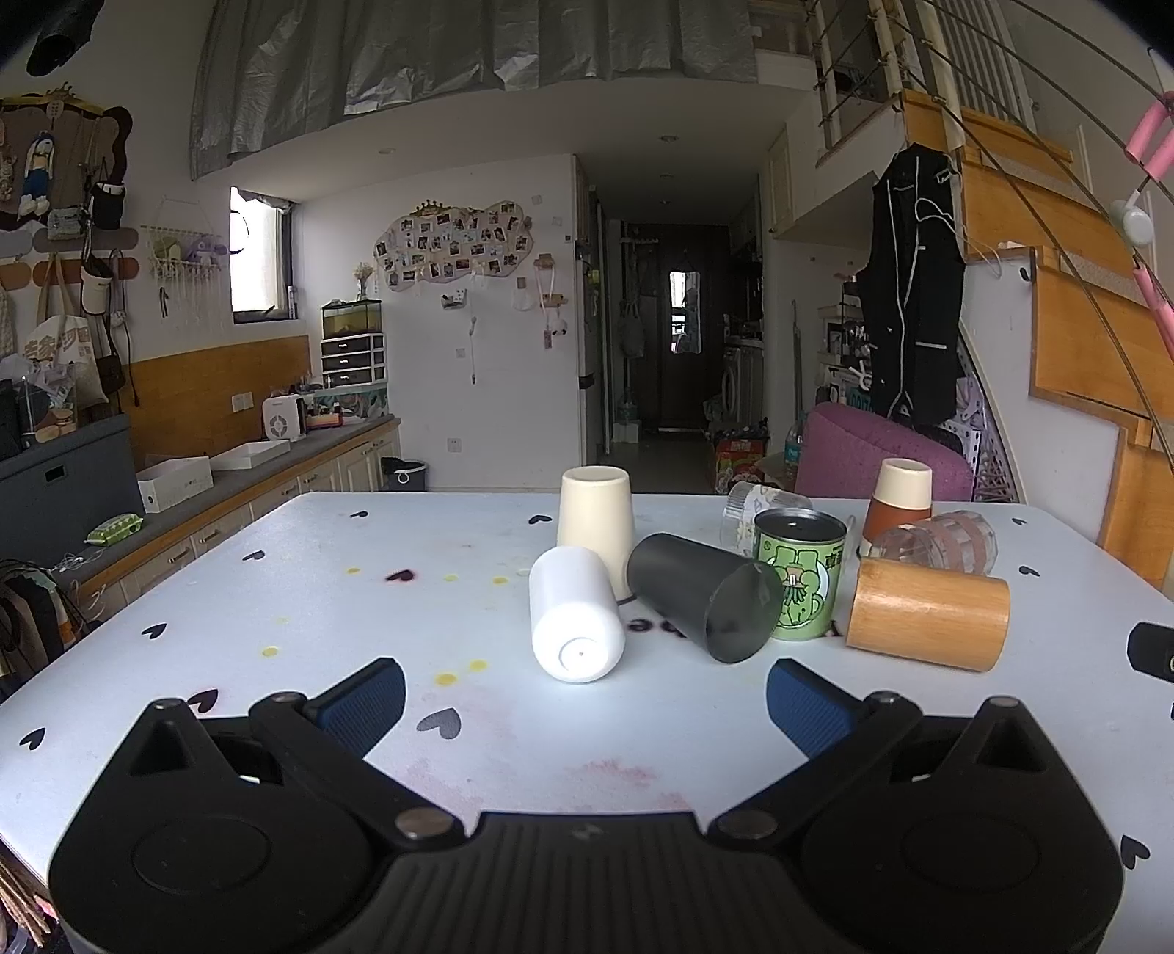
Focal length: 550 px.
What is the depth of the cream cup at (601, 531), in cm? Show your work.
Physical span ≈ 6.0 cm
Edge pixels: (558, 528), (634, 534)
Span in the image = √((634 − 558)² + (534 − 528)²) = 76 px
Distance = focal length × physical span ÷ span in the image = 550 × 6.0 ÷ 76 = 43.4 cm
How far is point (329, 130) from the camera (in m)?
1.55
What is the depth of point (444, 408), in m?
2.80
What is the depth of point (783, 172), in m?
1.87
